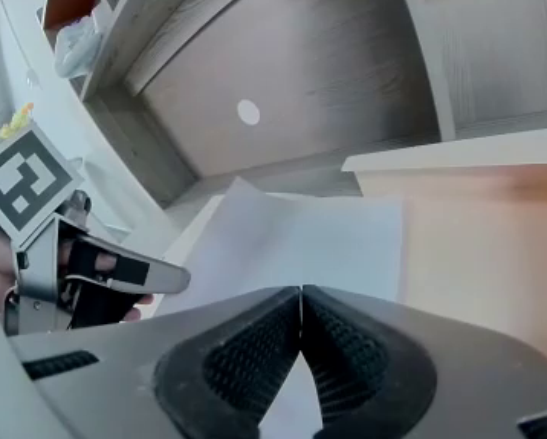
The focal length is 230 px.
(1) I'd like to know the distance between the sheet at (304,236) and pixel (115,60).
Solution: 0.460m
(2) Next, the distance between pixel (126,170) and pixel (173,2).
Solution: 0.406m
(3) What's the camera's distance to the sheet at (304,236)?
Solution: 0.250m
(4) How much more depth does pixel (115,60) have than pixel (419,75)?
Solution: 0.114m
(5) pixel (173,2) vs pixel (126,170), which is further away
Solution: pixel (126,170)
